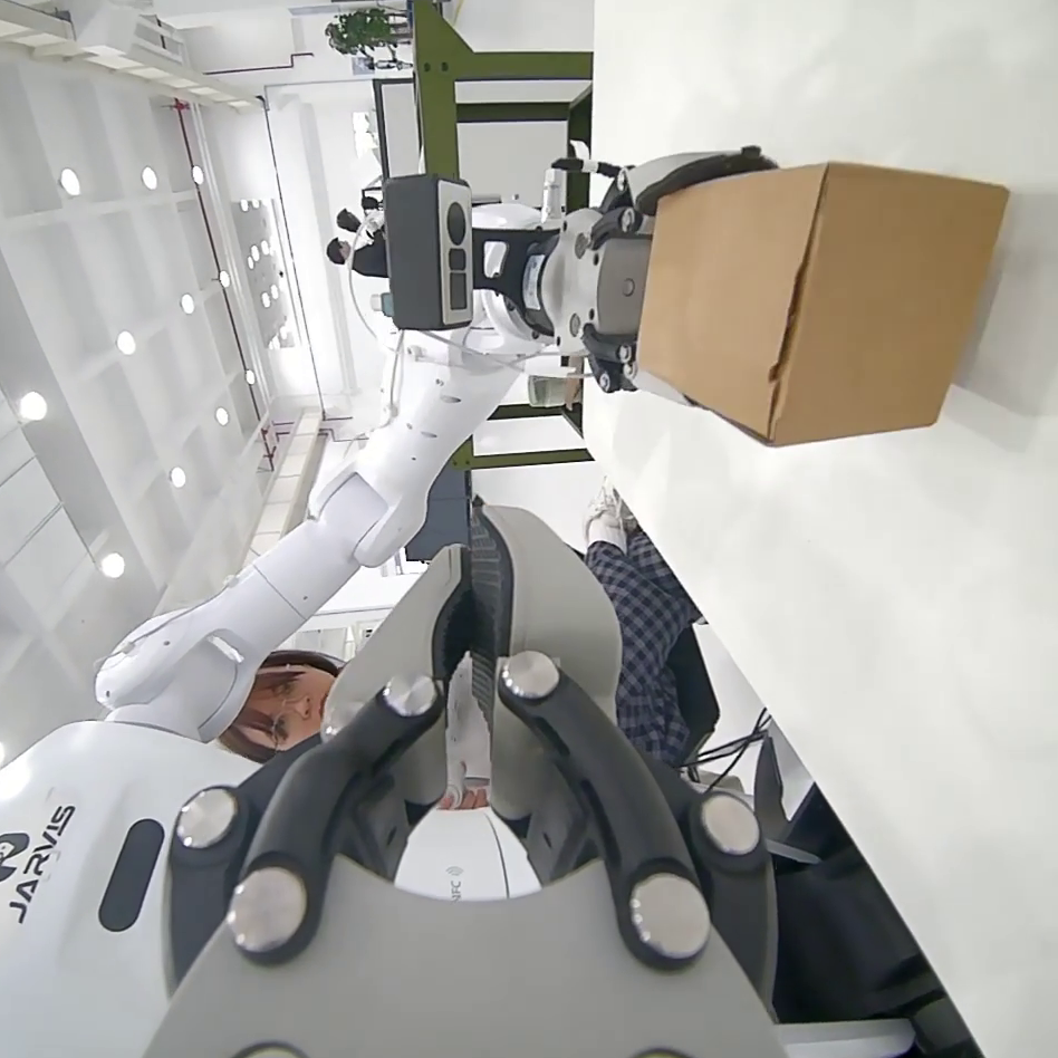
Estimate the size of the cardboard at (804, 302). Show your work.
Actual size ≈ 12.0 cm
Endpoints: (648, 280), (972, 326)
Apparent size = √((972 - 648)² + (326 - 280)²) = 327 px
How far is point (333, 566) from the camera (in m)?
0.582
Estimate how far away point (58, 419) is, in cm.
387.2
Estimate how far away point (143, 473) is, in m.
4.588
